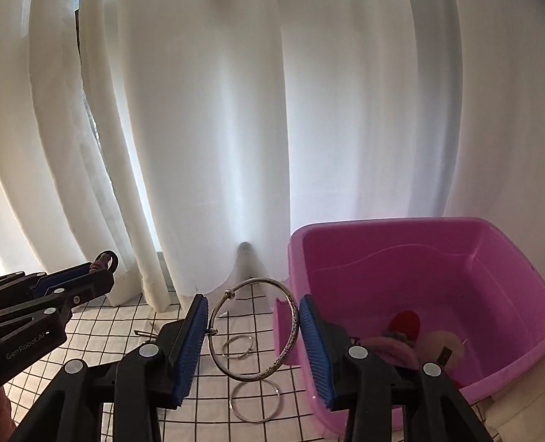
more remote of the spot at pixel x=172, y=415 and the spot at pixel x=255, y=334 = the spot at pixel x=255, y=334
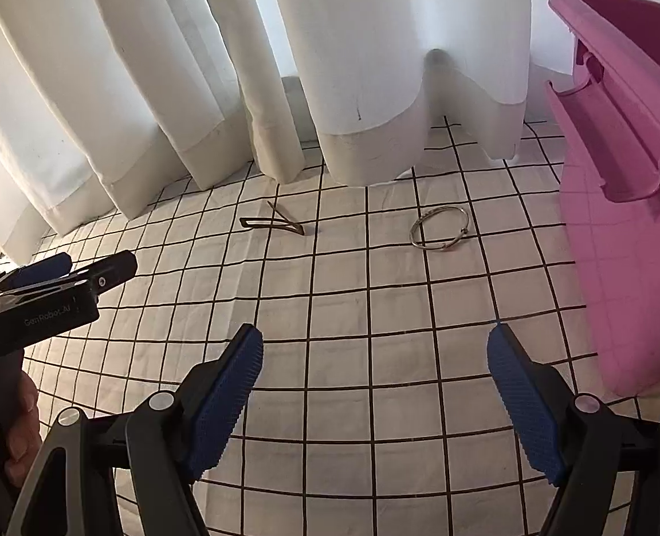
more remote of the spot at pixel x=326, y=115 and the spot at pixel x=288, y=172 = the spot at pixel x=288, y=172
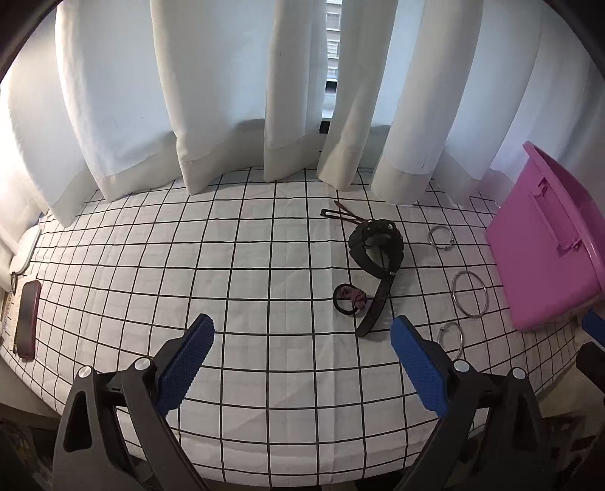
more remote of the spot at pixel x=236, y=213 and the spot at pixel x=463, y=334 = the spot at pixel x=236, y=213
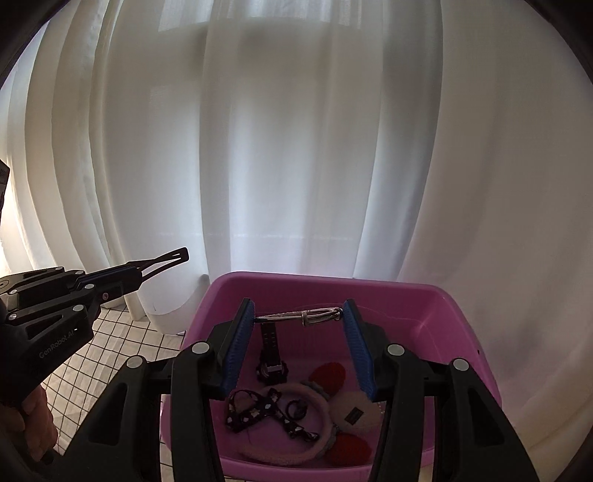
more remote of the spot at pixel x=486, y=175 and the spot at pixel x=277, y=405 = the spot at pixel x=277, y=405
